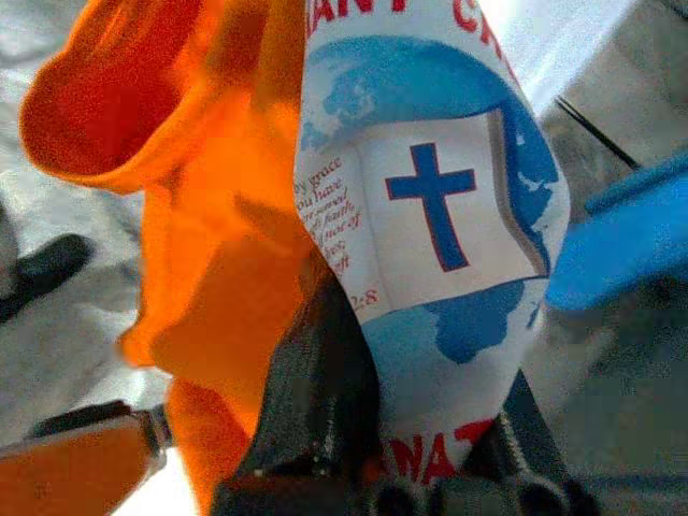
**Tell me whether the spot at 472,441 is closer to the camera than the spot at 654,300. Reply YES or NO.**
YES

**I want to know how far the spot at 134,384 is from the camera. (Unit: centimeters) Round it.**
around 69 centimeters

**How far does the camera sit from the spot at 144,462 in centimeters? Round it.**
around 42 centimeters

**Let me know the depth of the spot at 649,189. (Unit: centimeters) Round it.**
around 60 centimeters

**Which is the far one, the spot at 620,162 or the spot at 366,180?**
the spot at 620,162

**Determine the distance from the spot at 366,180 to the spot at 649,189. (Unit: centimeters) Round it.**
around 68 centimeters

